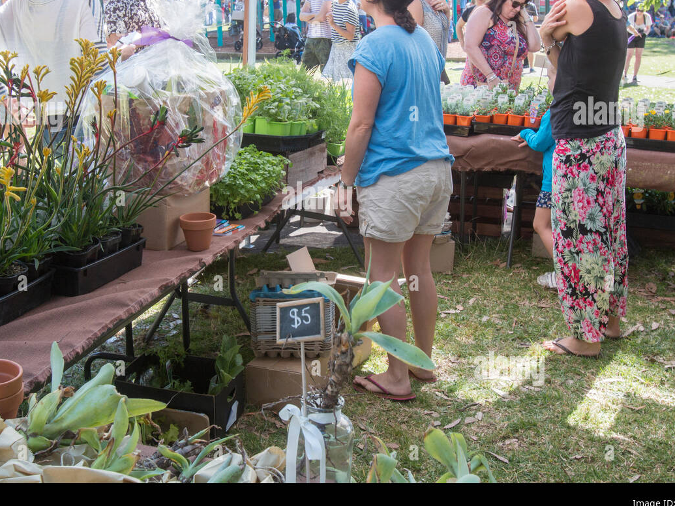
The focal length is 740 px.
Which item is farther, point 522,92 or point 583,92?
point 522,92

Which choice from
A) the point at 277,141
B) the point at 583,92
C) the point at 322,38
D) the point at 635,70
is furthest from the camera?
the point at 635,70

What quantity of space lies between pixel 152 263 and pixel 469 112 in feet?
9.97

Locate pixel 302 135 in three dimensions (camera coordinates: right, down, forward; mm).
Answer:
(-209, -696, 4359)

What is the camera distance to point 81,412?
1.25 meters

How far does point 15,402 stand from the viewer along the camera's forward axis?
1.65 m

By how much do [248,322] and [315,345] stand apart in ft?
1.75

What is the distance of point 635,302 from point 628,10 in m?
16.0

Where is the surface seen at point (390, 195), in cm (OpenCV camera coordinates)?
(22, -24, 306)

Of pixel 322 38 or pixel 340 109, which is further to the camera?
pixel 322 38

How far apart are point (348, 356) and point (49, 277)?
5.32ft

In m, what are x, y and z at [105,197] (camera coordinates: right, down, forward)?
(-0.89, -0.21, 2.81)

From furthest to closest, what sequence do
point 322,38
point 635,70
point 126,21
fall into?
1. point 635,70
2. point 322,38
3. point 126,21

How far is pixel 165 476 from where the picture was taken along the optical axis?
1149mm

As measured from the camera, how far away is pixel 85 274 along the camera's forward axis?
8.22 ft

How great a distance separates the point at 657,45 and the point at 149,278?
2167 cm

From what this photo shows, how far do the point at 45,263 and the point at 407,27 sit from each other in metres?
1.67

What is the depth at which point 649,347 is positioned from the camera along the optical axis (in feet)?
13.3

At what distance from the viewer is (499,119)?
5.12 meters

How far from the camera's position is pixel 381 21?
3017 millimetres

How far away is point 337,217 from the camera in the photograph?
5.08m

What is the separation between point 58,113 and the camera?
142 inches

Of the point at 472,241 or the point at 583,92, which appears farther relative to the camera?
the point at 472,241
